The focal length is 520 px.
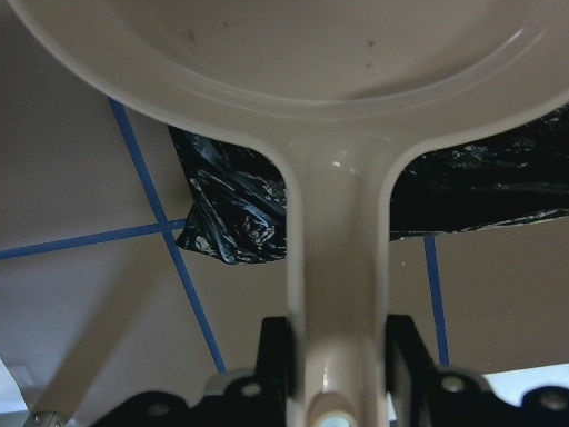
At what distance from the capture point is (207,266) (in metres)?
0.505

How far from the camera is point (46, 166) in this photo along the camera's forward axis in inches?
18.24

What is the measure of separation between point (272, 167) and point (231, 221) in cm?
5.1

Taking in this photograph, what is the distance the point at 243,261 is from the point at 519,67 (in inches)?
9.17

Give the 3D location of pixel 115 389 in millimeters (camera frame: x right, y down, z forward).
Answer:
(-190, 198, 586)

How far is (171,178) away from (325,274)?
12.82 inches

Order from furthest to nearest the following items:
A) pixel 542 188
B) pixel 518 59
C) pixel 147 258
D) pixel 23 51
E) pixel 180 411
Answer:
pixel 147 258, pixel 23 51, pixel 542 188, pixel 518 59, pixel 180 411

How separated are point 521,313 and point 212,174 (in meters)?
0.353

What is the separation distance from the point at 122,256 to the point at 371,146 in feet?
1.272

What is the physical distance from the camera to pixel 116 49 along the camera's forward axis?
178 millimetres

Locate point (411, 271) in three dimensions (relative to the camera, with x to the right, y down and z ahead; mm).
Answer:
(122, 56, 495)

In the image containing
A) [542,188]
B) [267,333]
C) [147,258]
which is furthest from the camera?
[147,258]

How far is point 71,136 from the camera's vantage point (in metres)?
0.449

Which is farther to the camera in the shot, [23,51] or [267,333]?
[23,51]

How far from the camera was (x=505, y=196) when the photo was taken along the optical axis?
13.94 inches

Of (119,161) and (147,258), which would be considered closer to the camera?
(119,161)

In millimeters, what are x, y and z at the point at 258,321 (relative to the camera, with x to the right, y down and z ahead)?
(-27, 111, 533)

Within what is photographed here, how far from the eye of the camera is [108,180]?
46.6 cm

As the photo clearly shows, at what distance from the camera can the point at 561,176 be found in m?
0.343

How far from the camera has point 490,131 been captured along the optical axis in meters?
0.159

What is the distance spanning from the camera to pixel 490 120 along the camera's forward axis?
0.161 meters

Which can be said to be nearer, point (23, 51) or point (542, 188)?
point (542, 188)
